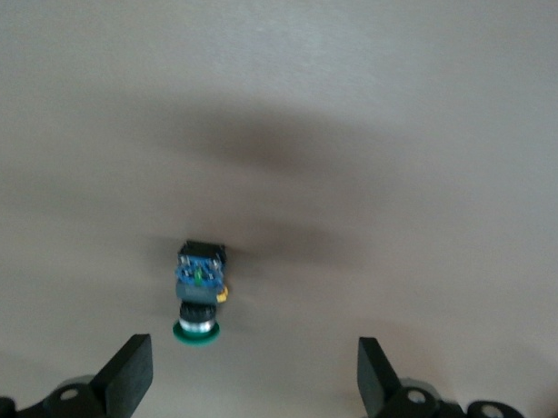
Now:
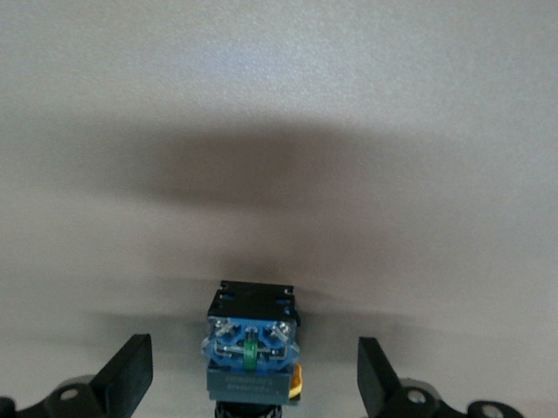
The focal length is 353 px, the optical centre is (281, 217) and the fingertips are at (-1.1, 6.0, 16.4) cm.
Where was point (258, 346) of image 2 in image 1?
[202, 273]
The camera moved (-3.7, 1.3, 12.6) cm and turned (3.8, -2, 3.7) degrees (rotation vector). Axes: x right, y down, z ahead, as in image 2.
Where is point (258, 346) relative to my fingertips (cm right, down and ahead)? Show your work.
Same point in image 1: (202, 273)
Lens distortion: small
With the camera's turn undone = (202, 273) rotated by (-3.8, 2, -3.7) degrees = (218, 301)
Shift in y = 301 − 346 = -45 px
Pixels from centre = 301 − 217 = 84 px
Depth = (focal length × move down − pixels from centre × move ahead) ÷ shift = (353 × 1.3 − 84 × 12.6) ÷ (-45) = (458.9 − 1058.4) ÷ (-45) = -599.5 ÷ (-45) = 13.3 cm
Right of the camera = (x − centre x) × depth ÷ focal length = (258 − 281) × 13.3 ÷ 353 = -0.9 cm
Down from the camera = (y − centre y) × depth ÷ focal length = (346 − 217) × 13.3 ÷ 353 = 4.9 cm
Offset = (right, down, depth) − fingertips = (-0.9, 4.9, 13.3) − (-1.1, 6.0, 16.4) = (0.2, -1.1, -3.1) cm
Is that point where the fingertips would close? maybe
